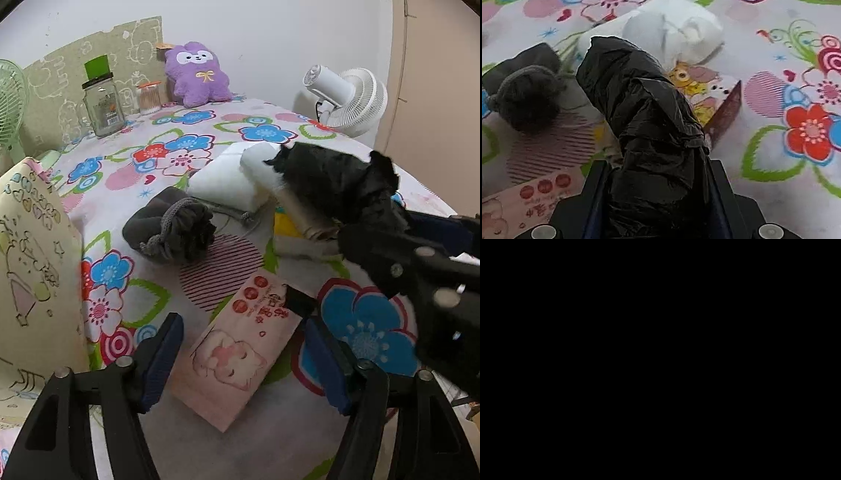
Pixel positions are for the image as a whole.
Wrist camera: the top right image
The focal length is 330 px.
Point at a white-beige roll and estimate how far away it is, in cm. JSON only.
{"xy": [675, 35], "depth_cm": 20.5}
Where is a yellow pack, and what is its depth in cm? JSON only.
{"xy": [701, 96], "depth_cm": 17.4}
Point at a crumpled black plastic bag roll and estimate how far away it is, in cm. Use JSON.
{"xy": [653, 143], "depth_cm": 10.4}
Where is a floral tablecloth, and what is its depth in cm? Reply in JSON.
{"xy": [818, 53], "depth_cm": 22.0}
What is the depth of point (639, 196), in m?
0.098
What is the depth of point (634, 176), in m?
0.101
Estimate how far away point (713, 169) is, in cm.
10.7
